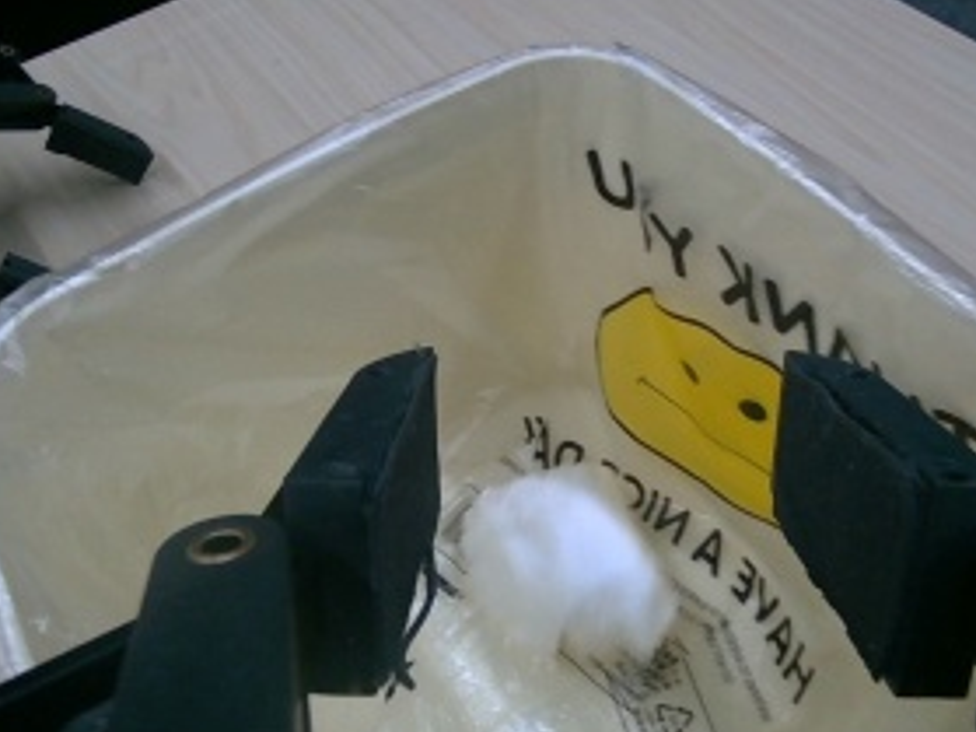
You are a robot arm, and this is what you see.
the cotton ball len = 7.5 centimeters.
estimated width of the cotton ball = 5.2 centimeters.
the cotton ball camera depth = 23.7 centimeters.
